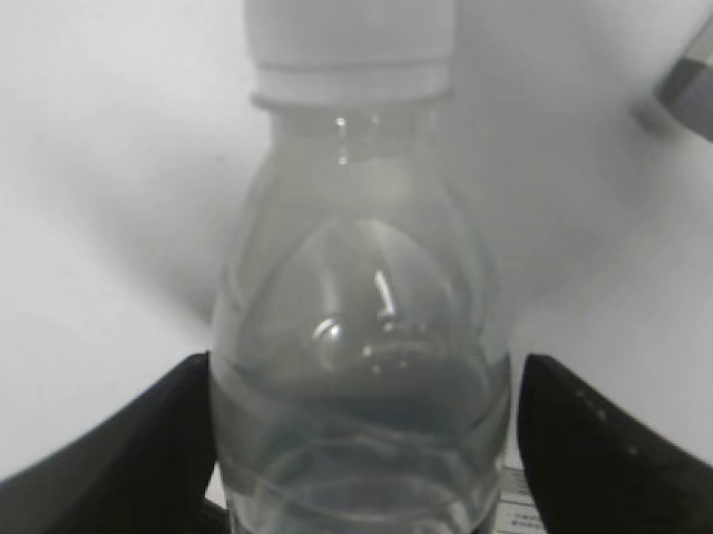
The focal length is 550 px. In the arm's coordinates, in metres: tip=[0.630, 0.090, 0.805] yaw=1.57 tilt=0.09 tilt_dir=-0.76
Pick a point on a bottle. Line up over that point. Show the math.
Bottle: pixel (357, 335)
Where the gripper would land: (369, 364)
Offset right in the picture: about -0.003 m
Offset up in the picture: about 0.005 m
Picture right, in the arm's axes = (cos(yaw), sin(yaw)) = (cos(1.57), sin(1.57)) = (0.001, 1.000)
Picture up, in the arm's axes = (-sin(yaw), cos(yaw)) = (-1.000, 0.001)
Move = offset right * picture right + offset up * picture up = -0.003 * (0.001, 1.000) + 0.005 * (-1.000, 0.001) = (-0.005, -0.003) m
Target = tip + move = (0.630, 0.090) + (-0.005, -0.003) = (0.625, 0.087) m
Length of the move = sqrt((-0.005)^2 + (-0.003)^2) = 0.006 m
Already lined up (within 0.02 m)? 0.006 < 0.02, so yes
